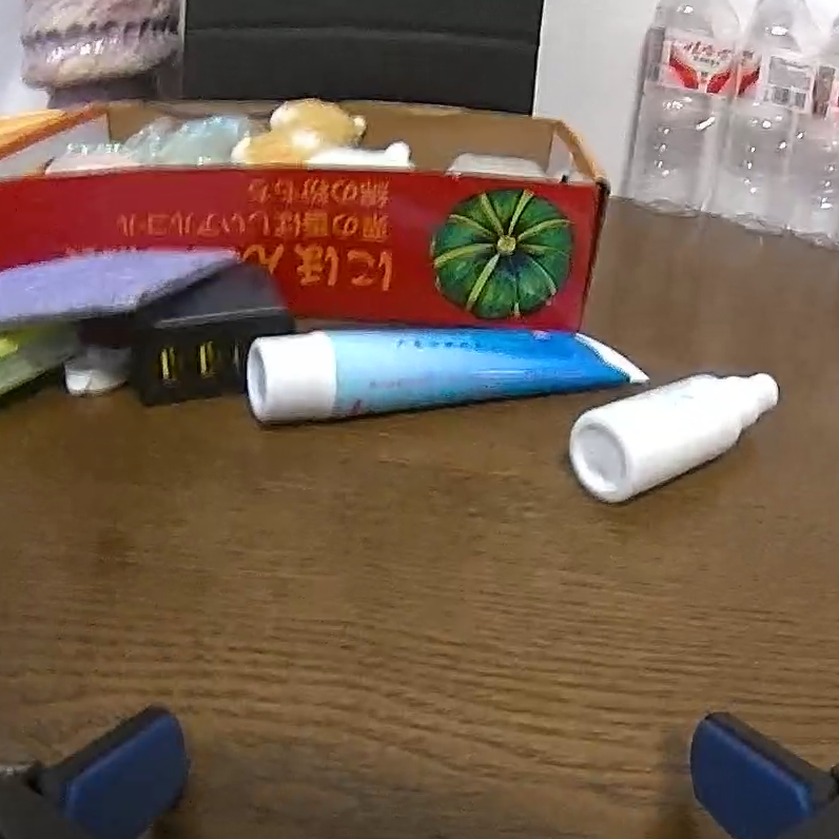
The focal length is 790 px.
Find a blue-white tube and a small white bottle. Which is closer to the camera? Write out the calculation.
Blue-white tube: at (331, 374), depth: about 25.2 cm
Small white bottle: at (629, 445), depth: about 22.2 cm
Comparison: 22.2 < 25.2
Closer: small white bottle
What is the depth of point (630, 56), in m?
0.536
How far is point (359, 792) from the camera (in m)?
0.152
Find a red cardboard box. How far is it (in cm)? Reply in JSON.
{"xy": [425, 246], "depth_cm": 31.1}
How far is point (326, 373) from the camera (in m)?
0.251
